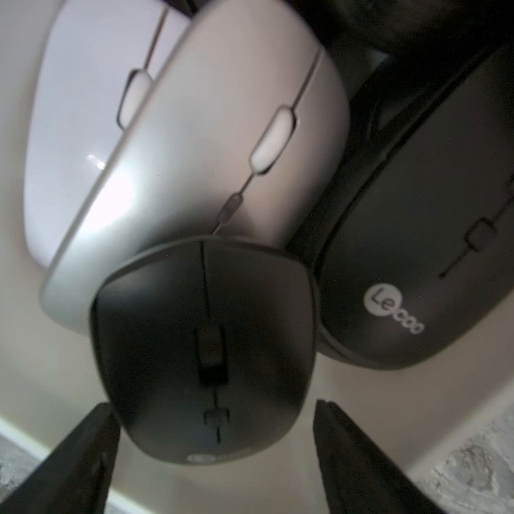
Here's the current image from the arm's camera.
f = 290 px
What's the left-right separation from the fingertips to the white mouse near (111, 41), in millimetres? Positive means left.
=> 30
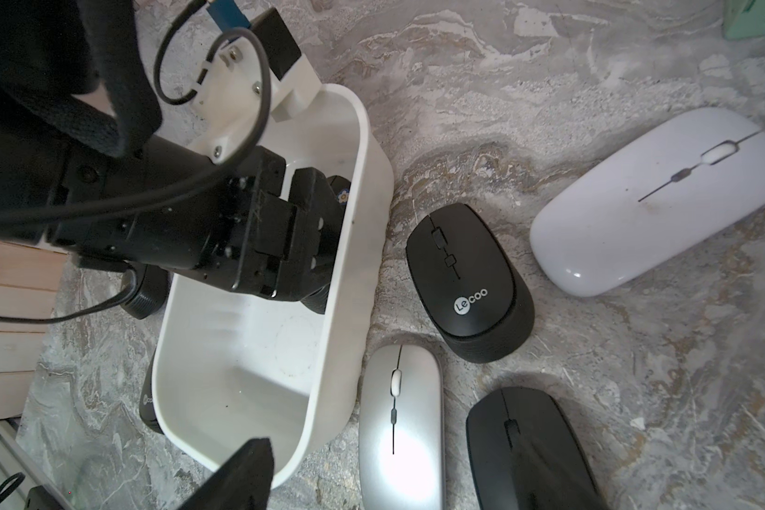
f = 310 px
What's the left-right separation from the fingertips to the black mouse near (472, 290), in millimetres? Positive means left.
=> -44
